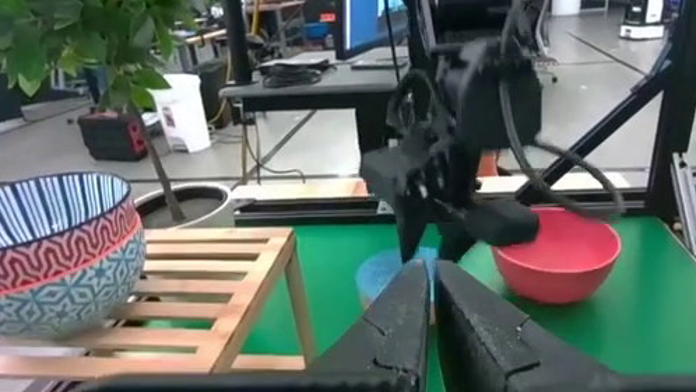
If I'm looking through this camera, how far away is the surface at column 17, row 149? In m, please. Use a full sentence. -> Seen from the camera, the surface at column 17, row 149 lies at a depth of 4.485 m.
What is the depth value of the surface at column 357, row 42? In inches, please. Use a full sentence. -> The range from the camera to the surface at column 357, row 42 is 39.2 in.
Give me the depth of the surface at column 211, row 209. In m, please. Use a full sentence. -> In this image, the depth of the surface at column 211, row 209 is roughly 0.589 m.
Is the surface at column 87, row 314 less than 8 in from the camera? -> No.
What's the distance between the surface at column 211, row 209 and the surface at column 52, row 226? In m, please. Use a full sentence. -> The estimated distance from the surface at column 52, row 226 to the surface at column 211, row 209 is 0.232 m.
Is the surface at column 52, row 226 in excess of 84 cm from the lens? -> No.
